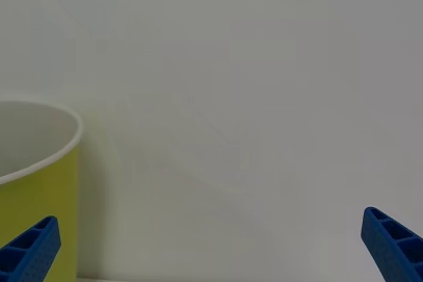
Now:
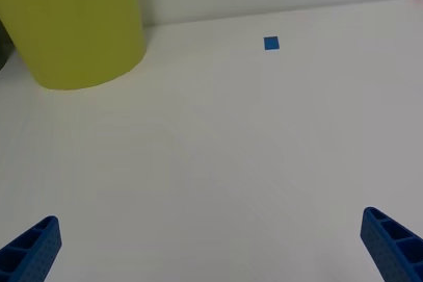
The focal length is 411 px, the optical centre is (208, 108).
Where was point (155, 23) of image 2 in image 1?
[99, 276]
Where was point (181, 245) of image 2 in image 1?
out of view
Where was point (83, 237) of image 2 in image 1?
out of view
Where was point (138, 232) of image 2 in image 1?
out of view
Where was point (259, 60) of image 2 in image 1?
out of view
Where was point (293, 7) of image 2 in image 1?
out of view
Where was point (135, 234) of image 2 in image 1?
out of view
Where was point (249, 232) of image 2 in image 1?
out of view
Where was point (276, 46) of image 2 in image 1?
out of view
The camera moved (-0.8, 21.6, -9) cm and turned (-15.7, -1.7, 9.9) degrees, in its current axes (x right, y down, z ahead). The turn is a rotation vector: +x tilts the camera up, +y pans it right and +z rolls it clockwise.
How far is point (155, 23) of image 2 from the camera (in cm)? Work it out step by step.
Match in image 1: (99, 276)
Lens distortion: small
With the camera's turn undone = (99, 276) rotated by (15.7, 1.7, -9.9) degrees = (138, 168)
Disparity in y = 168 − 23 = 145 px
Pixels from centre = 168 − 108 = 60 px
Depth = (focal length × move down − pixels from centre × move ahead) / disparity = (411 × 21.6 − 60 × (-9)) / 145 = (8877.6 − (-540)) / 145 = 9417.6 / 145 = 64.9 cm
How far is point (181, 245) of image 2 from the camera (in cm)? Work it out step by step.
Match in image 1: out of view, so can't triangulate
Depth by eye ≈ 29.7 cm
